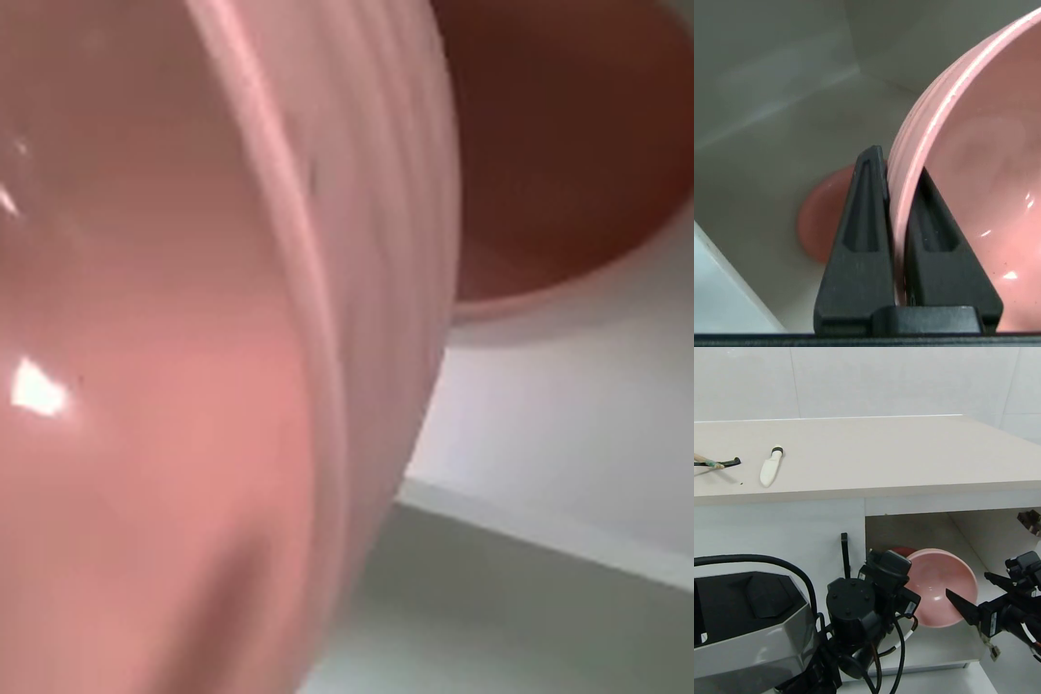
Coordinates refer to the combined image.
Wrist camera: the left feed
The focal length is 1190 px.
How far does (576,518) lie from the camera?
0.297 m

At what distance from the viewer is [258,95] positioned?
0.085 metres

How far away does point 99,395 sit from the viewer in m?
0.179

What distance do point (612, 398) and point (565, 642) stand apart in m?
0.281

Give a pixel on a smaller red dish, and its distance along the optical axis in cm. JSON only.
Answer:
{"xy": [576, 106], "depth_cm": 36.2}

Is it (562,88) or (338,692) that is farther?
(338,692)

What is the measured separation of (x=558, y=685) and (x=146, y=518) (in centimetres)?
42.7

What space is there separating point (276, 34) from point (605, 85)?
0.295 m

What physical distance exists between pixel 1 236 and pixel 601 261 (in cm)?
18.0

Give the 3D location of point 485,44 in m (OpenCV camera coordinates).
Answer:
(0.045, -0.097, 0.376)

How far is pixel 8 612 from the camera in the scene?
0.558 ft

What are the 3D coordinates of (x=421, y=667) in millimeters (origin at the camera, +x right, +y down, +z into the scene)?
(36, 157, 564)

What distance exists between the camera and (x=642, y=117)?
35.4cm

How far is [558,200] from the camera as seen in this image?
335mm

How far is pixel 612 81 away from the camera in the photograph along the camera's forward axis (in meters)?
0.363

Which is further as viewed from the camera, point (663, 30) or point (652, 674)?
point (652, 674)

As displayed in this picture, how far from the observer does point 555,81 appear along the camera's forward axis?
36.8cm

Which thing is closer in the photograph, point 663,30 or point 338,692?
point 663,30
